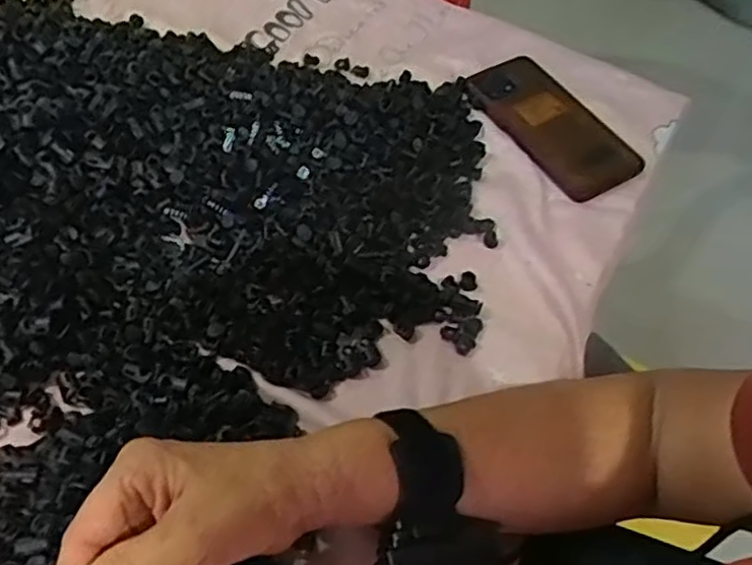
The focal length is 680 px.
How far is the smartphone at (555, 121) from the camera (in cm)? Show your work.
Edge pixels: (492, 66), (615, 187)
True span across the view ~ 15.1 cm
Apparent span = sqrt((615 - 492)**2 + (187 - 66)**2) = 173 px
Distance from the camera = focal length * true span / apparent span = 680 * 15.1 / 173 = 59.4 cm
